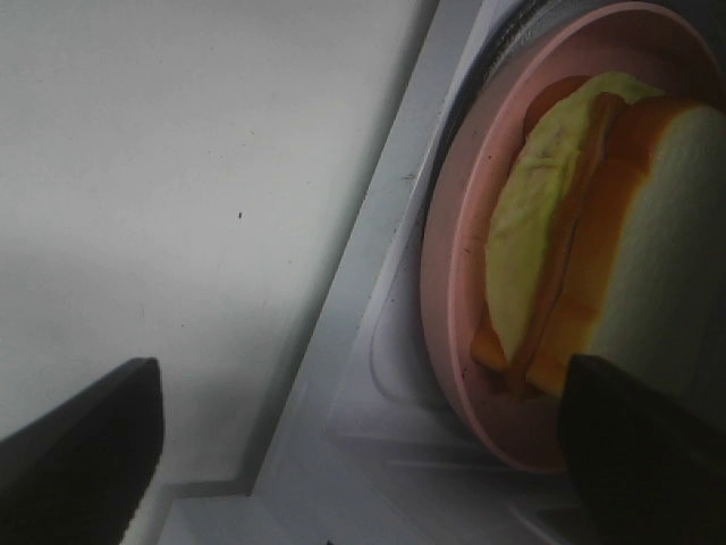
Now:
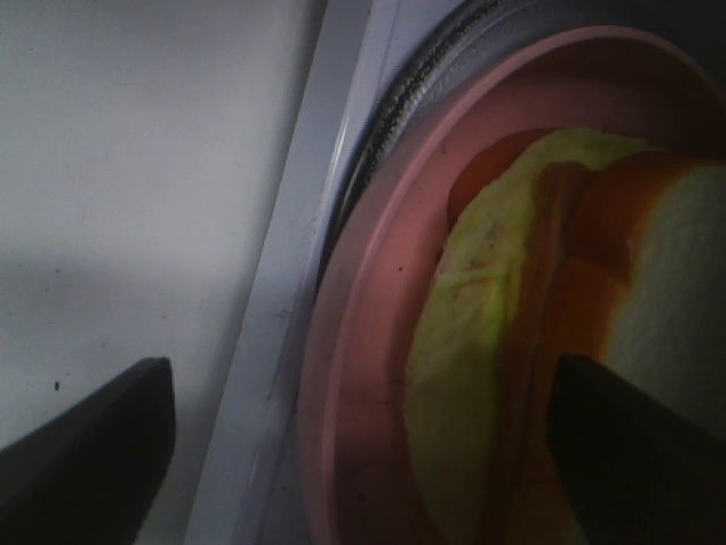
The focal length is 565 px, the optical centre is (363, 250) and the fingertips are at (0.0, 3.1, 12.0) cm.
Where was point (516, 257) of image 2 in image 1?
[573, 152]
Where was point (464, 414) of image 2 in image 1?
[524, 259]
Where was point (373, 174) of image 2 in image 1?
[483, 87]
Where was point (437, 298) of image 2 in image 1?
[518, 173]
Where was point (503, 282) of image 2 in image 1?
[561, 169]
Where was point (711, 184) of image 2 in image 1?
[706, 118]
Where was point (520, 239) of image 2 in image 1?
[575, 141]
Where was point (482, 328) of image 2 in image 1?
[543, 200]
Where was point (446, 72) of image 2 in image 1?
[534, 25]
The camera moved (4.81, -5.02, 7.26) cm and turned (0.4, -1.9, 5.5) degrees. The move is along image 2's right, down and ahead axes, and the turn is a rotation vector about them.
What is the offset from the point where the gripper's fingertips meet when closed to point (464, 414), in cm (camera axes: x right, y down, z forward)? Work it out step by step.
Same point in image 1: (524, 259)
Lens distortion: small
Without the rotation = (524, 259) rotated by (-0.4, 1.9, -5.5) degrees = (545, 247)
Disparity in y = 247 - 414 = -167 px
Pixels from centre = 247 - 250 = -3 px
Depth = (focal length * move down - pixels from centre * move ahead) / disparity = (565 * (-5.02) - (-3) * 7.26) / (-167) = (-2836.3 - (-21.78)) / (-167) = -2814.52 / (-167) = 16.9 cm
Right of the camera = (x - centre x) * depth / focal length = (464 - 363) * 16.9 / 565 = 3.0 cm
Down from the camera = (y - centre y) * depth / focal length = (414 - 250) * 16.9 / 565 = 4.9 cm
From the fingertips = (right, down, depth) - fingertips = (3.0, 4.9, 16.9) - (0.0, 3.1, 12.0) = (3.0, 1.8, 4.9) cm
Between the fingers? no
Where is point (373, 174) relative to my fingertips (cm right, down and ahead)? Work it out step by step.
Same point in image 1: (483, 87)
Lens distortion: small
Without the rotation = (483, 87) rotated by (-0.4, 1.9, -5.5) degrees = (486, 78)
Disparity in x = 486 - 373 = 113 px
Pixels from centre = 486 - 363 = 123 px
Depth = (focal length * move right - pixels from centre * move ahead) / disparity = (565 * 4.81 - 123 * 7.26) / 113 = (2717.65 - 892.98) / 113 = 1824.67 / 113 = 16.1 cm
Right of the camera = (x - centre x) * depth / focal length = (373 - 363) * 16.1 / 565 = 0.3 cm
Down from the camera = (y - centre y) * depth / focal length = (174 - 250) * 16.1 / 565 = -2.2 cm
From the fingertips = (right, down, depth) - fingertips = (0.3, -2.2, 16.1) - (0.0, 3.1, 12.0) = (0.3, -5.3, 4.1) cm
Between the fingers? no
